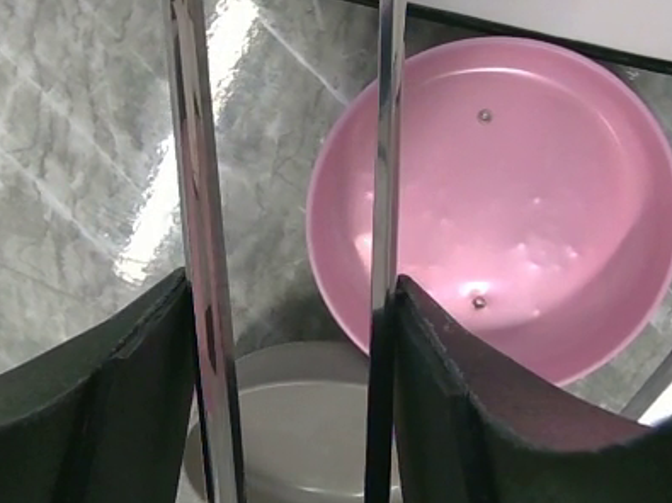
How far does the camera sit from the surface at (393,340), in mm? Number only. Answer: 133
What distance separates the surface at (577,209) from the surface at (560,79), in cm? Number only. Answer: 4.5
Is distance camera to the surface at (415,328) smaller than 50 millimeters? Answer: no
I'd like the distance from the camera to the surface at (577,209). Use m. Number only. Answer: 0.221
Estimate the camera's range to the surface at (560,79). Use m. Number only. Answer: 0.201
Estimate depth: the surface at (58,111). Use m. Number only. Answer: 0.229
